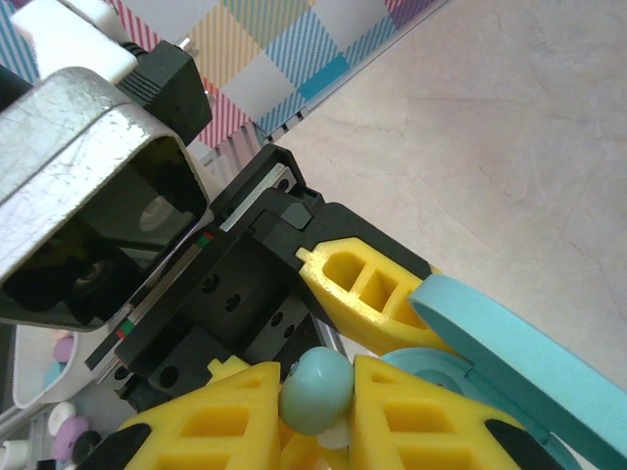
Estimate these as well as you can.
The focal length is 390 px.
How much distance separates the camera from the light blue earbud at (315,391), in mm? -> 78 mm
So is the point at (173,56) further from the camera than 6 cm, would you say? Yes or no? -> yes
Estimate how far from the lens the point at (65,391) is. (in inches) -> 22.7 in
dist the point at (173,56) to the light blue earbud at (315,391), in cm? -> 7.3 cm
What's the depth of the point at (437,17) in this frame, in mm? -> 491 mm
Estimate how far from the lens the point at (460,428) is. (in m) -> 0.061 m
